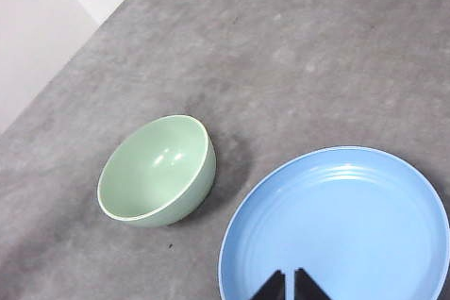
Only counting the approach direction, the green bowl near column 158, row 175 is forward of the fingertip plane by 38.8 cm.
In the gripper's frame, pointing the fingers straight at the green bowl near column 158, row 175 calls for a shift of 16.0 cm to the left and 11.1 cm down.
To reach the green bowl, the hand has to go left.
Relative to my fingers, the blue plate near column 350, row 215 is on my right.
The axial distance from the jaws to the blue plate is 24.3 cm.
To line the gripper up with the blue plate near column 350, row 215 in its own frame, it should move 5.6 cm to the right and 9.5 cm down.
